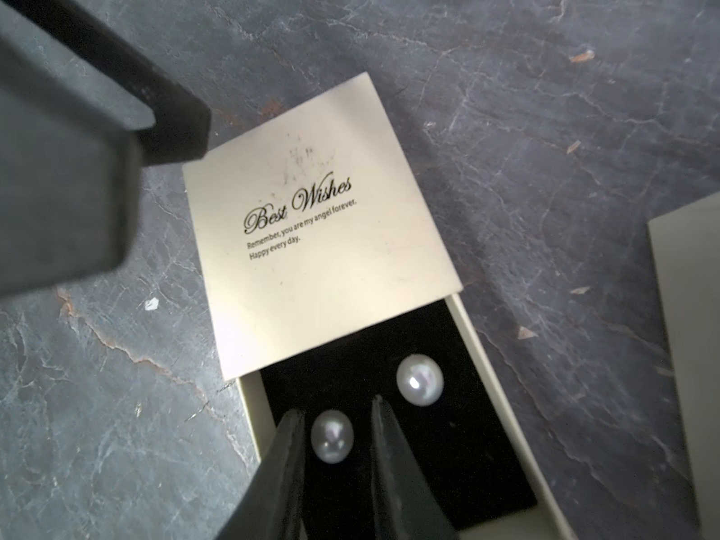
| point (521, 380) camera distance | 4.6 inches. |
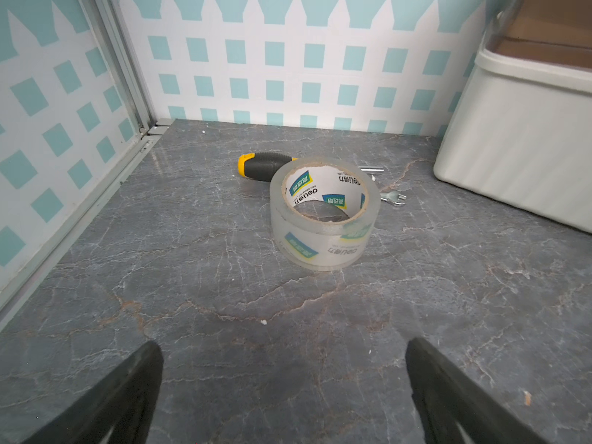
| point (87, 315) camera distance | 7.5 inches. |
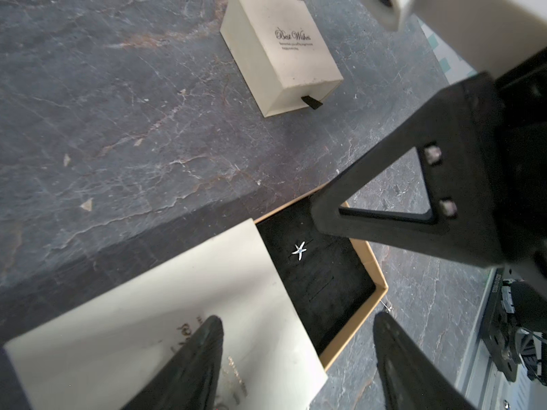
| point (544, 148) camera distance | 2.2 inches. |
